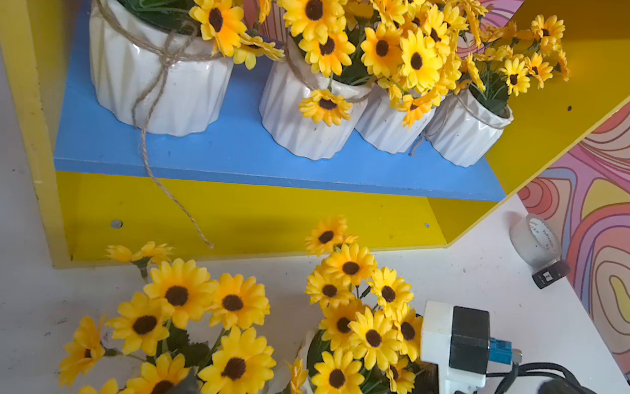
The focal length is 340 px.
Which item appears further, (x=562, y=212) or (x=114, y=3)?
(x=562, y=212)

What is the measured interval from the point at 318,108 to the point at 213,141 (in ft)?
0.344

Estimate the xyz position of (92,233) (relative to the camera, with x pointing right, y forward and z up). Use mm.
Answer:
(-202, 352, -32)

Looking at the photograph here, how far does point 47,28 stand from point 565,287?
2.698 ft

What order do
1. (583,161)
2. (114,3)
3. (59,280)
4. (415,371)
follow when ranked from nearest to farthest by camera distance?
(114,3) < (415,371) < (59,280) < (583,161)

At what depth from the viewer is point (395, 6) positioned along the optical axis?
9.23 inches

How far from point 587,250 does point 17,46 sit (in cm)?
92.3

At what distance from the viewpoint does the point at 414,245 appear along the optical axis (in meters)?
0.512

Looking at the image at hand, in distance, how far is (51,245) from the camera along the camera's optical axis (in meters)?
0.308

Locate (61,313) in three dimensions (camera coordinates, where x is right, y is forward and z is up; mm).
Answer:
(-208, 320, -92)

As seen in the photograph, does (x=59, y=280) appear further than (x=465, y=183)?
No

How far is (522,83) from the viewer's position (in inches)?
13.16

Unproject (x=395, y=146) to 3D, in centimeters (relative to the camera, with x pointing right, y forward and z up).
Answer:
(9.5, 38.3, 5.4)

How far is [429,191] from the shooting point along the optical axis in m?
0.388

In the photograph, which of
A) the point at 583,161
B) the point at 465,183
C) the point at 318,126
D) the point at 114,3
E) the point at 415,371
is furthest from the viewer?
the point at 583,161

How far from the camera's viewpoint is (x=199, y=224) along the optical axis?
0.398m

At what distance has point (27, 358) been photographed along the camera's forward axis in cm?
29.6

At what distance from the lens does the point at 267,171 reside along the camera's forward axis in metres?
0.303

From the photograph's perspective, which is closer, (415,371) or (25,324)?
(415,371)

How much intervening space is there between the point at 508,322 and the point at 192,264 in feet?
1.694

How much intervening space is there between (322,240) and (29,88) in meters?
0.194

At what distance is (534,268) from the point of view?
0.620 meters

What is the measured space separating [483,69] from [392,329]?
0.299m
